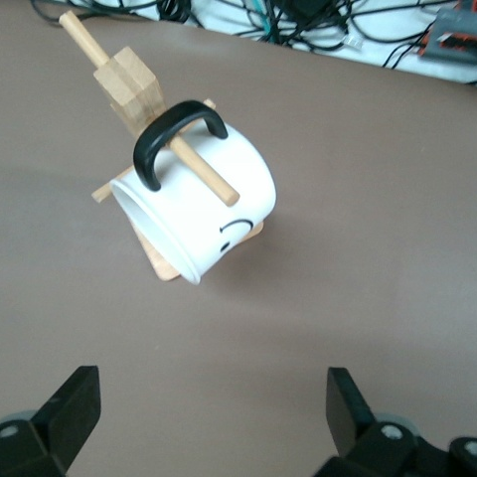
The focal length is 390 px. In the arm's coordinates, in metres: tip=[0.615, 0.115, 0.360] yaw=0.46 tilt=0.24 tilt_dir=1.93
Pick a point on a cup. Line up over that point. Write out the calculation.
Cup: at (185, 221)
Spot straight below the gripper: (225, 327)
Error right in the image ≈ -0.020 m
Error up in the image ≈ 0.087 m
Image right, in the arm's axes = (cos(yaw), sin(yaw)) = (cos(0.46), sin(0.46)) = (0.896, 0.444)
Image up, in the arm's axes = (-sin(yaw), cos(yaw)) = (-0.444, 0.896)
Move = error right × image right + error up × image up = -0.020 × (0.896, 0.444) + 0.087 × (-0.444, 0.896) = (-0.057, 0.069) m
New position = tip + move = (0.615, 0.115) + (-0.057, 0.069) = (0.558, 0.184) m
Distance to move = √((-0.057)² + 0.069²) = 0.089 m
Lined up to begin with (within 0.02 m)? 0.089 ≥ 0.02, so no
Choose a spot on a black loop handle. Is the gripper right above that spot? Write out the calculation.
Black loop handle: at (160, 131)
Spot straight below the gripper: (225, 327)
Error right in the image ≈ -0.030 m
Error up in the image ≈ 0.132 m
Image right, in the arm's axes = (cos(yaw), sin(yaw)) = (cos(0.46), sin(0.46)) = (0.896, 0.444)
Image up, in the arm's axes = (-sin(yaw), cos(yaw)) = (-0.444, 0.896)
Move = error right × image right + error up × image up = -0.030 × (0.896, 0.444) + 0.132 × (-0.444, 0.896) = (-0.085, 0.105) m
New position = tip + move = (0.615, 0.115) + (-0.085, 0.105) = (0.530, 0.220) m
Distance to move = √((-0.085)² + 0.105²) = 0.135 m
Lined up (within 0.02 m)? 0.135 ≥ 0.02, so no
